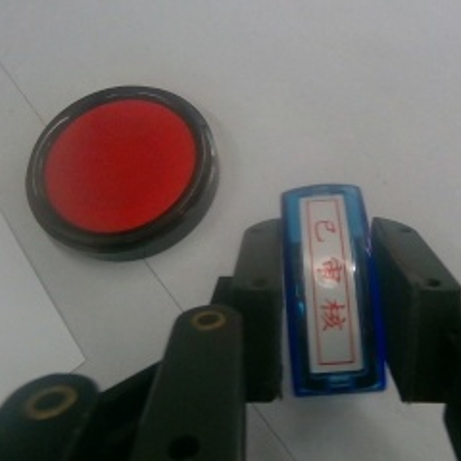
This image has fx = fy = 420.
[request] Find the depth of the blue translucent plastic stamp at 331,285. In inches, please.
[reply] 3.5 in.
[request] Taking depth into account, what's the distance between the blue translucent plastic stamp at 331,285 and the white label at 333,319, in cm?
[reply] 0.7 cm.
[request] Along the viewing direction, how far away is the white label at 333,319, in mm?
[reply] 88 mm.
